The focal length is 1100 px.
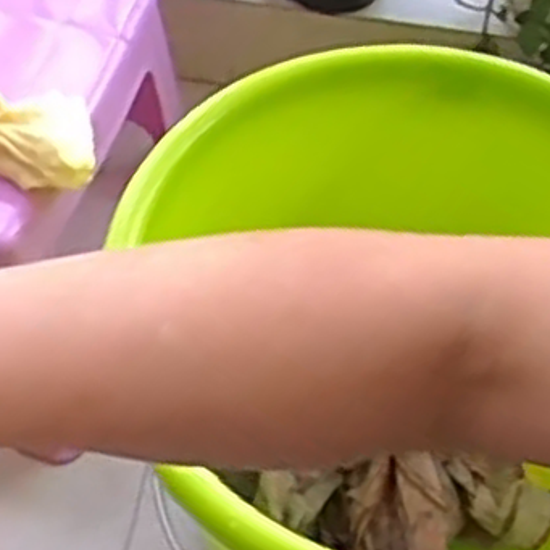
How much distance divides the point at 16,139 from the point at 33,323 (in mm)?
343

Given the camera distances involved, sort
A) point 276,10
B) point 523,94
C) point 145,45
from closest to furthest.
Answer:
point 523,94 → point 145,45 → point 276,10

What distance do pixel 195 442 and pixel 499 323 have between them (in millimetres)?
103

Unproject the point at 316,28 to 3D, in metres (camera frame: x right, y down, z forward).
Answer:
(0.035, -0.209, 0.918)

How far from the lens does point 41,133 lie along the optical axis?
64.3 cm

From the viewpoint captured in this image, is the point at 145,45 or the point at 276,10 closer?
the point at 145,45

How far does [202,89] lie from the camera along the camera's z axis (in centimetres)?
100.6

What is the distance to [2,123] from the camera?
2.126 feet

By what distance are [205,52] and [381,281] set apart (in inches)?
26.60

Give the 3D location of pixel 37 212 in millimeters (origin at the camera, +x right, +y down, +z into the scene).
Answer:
(-143, -38, 668)

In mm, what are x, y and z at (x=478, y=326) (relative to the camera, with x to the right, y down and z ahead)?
(61, 15, 328)

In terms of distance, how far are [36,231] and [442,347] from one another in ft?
1.274

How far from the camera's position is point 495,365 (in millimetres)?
329

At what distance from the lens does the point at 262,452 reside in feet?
1.176

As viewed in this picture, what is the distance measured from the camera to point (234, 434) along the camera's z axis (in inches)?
13.85

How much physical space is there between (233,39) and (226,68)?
3.6 cm

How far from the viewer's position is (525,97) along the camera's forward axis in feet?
1.989

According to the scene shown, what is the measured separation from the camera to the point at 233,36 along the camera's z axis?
0.947 m

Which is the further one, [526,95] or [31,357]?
[526,95]

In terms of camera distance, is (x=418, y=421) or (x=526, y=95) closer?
(x=418, y=421)

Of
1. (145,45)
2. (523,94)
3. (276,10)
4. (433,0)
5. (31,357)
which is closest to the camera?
(31,357)

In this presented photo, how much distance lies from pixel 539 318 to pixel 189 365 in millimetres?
104

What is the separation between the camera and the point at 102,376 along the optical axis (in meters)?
0.325
